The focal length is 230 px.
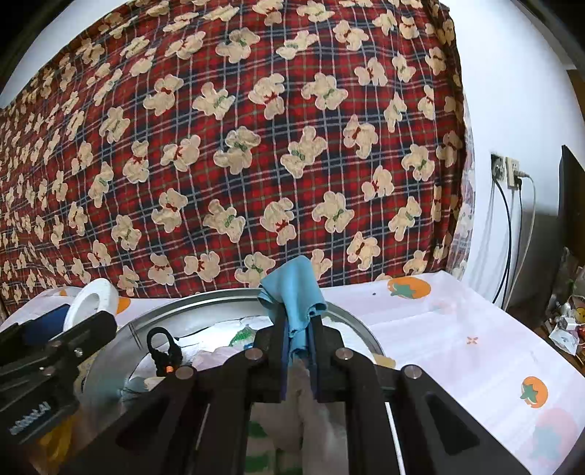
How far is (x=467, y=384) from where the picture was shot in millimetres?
159

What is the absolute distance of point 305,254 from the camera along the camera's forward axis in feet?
1.303

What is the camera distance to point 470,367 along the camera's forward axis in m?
0.180

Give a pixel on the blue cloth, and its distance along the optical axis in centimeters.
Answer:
(294, 292), 12.2 centimeters

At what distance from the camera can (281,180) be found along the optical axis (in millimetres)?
342

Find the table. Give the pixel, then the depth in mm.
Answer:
(456, 329), 251 mm

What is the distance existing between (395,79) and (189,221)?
0.465 meters

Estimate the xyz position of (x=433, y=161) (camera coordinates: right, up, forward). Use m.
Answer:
(0.271, 0.177, 0.355)

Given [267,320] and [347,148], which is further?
[347,148]

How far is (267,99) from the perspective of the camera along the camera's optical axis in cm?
28.2

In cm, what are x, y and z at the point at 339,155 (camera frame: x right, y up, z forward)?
(7.2, 15.7, 33.8)

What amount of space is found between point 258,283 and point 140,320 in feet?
0.750

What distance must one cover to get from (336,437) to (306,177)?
1.106 feet

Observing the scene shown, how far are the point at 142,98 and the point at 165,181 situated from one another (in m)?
0.168

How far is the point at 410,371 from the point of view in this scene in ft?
0.210

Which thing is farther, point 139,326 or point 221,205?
point 221,205

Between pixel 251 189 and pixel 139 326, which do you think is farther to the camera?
pixel 251 189

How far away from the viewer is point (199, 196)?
1.066 feet

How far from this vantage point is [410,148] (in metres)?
0.353

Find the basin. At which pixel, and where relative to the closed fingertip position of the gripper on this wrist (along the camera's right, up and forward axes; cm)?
(205, 303), offset (-12.1, -3.2, 14.8)
